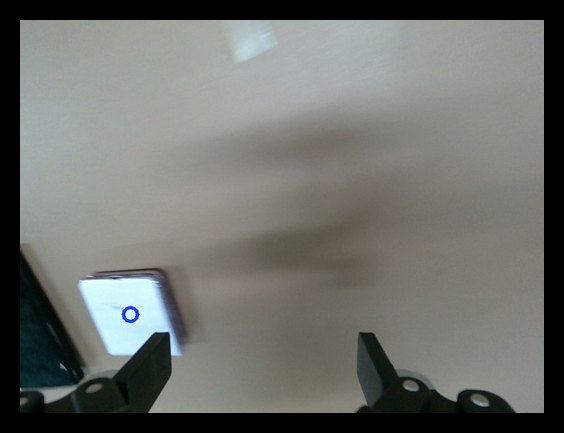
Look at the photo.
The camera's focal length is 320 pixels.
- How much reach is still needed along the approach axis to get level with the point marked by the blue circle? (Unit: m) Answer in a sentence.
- Along the tool axis, the point marked by the blue circle sits beyond the tool tip by 0.115 m.
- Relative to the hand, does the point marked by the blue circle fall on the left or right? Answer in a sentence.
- With the gripper as reference, the point marked by the blue circle sits to the left.
